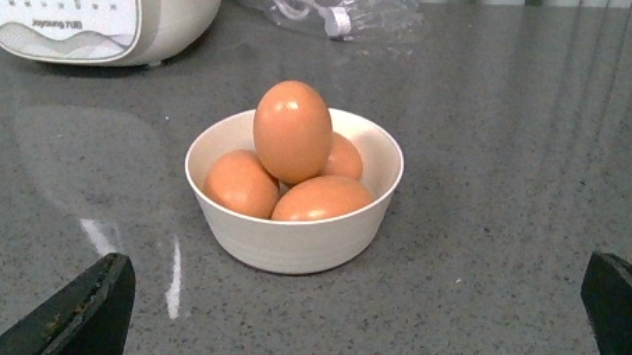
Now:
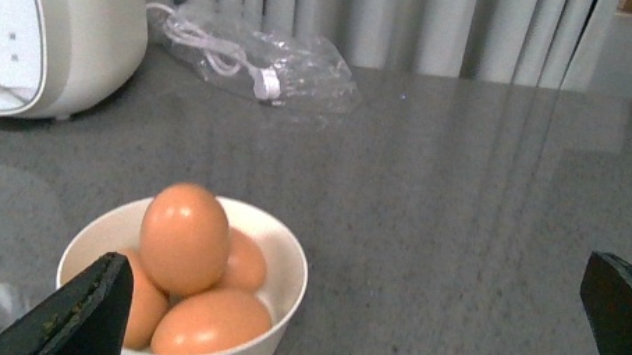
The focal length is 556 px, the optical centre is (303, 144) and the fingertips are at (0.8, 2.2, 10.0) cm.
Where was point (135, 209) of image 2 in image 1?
[241, 118]
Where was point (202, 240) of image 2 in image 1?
[310, 129]
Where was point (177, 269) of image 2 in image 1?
[288, 157]
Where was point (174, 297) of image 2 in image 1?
[285, 185]
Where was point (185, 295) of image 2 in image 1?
[295, 183]
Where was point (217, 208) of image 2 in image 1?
[321, 102]
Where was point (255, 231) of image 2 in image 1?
[350, 133]
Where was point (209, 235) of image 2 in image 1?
[315, 126]
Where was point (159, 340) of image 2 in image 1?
[278, 214]
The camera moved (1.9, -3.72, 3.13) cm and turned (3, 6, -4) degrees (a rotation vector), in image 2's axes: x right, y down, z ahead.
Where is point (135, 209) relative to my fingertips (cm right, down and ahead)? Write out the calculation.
Match in image 1: (241, 118)
Lens distortion: small
With the camera's turn undone = (241, 118) rotated by (-3, -6, 4) degrees = (182, 141)
Parallax in y = 141 − 209 = -68 px
Pixels from centre = 141 − 144 = -3 px
Depth = (focal length × move down − pixels from centre × move ahead) ÷ parallax = (556 × (-3.72) − (-3) × 3.13) ÷ (-68) = (-2068.32 − (-9.39)) ÷ (-68) = -2058.93 ÷ (-68) = 30.3 cm
Right of the camera = (x − centre x) × depth ÷ focal length = (135 − 303) × 30.3 ÷ 556 = -9.2 cm
Down from the camera = (y − centre y) × depth ÷ focal length = (209 − 144) × 30.3 ÷ 556 = 3.5 cm
Offset = (right, down, depth) − fingertips = (-9.2, 3.5, 30.3) − (0.8, 2.2, 10.0) = (-10.0, 1.3, 20.3) cm
Between the fingers? no
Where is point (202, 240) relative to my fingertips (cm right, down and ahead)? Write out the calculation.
Match in image 1: (310, 129)
Lens distortion: small
With the camera's turn undone = (310, 129) rotated by (-3, -6, 4) degrees = (252, 157)
Parallax in y = 157 − 240 = -83 px
Pixels from centre = 157 − 144 = 13 px
Depth = (focal length × move down − pixels from centre × move ahead) ÷ parallax = (556 × (-3.72) − 13 × 3.13) ÷ (-83) = (-2068.32 − 40.69) ÷ (-83) = -2109.01 ÷ (-83) = 25.4 cm
Right of the camera = (x − centre x) × depth ÷ focal length = (202 − 303) × 25.4 ÷ 556 = -4.6 cm
Down from the camera = (y − centre y) × depth ÷ focal length = (240 − 144) × 25.4 ÷ 556 = 4.4 cm
Offset = (right, down, depth) − fingertips = (-4.6, 4.4, 25.4) − (0.8, 2.2, 10.0) = (-5.4, 2.2, 15.4) cm
Between the fingers? no
